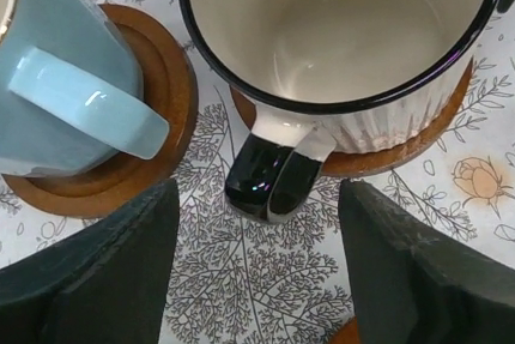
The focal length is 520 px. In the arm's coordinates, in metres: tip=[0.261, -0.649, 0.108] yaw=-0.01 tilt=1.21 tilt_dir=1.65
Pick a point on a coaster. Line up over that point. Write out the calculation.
Coaster: at (90, 194)
Going straight down, the gripper lands at: (256, 193)
Gap right in the picture ≈ -0.097 m
Gap up in the picture ≈ 0.018 m
Picture right, in the arm's axes = (cos(yaw), sin(yaw)) = (cos(-0.01), sin(-0.01)) = (1.000, -0.010)
Picture up, in the arm's axes = (-sin(yaw), cos(yaw)) = (0.010, 1.000)
Move = gap right × picture right + gap up × picture up = -0.097 × (1.000, -0.010) + 0.018 × (0.010, 1.000) = (-0.097, 0.019) m
Target = tip + move = (0.261, -0.649) + (-0.097, 0.019) = (0.164, -0.630) m
Distance to move = √((-0.097)² + 0.019²) = 0.099 m
Lined up before moving (within 0.02 m)? 0.099 ≥ 0.02, so no
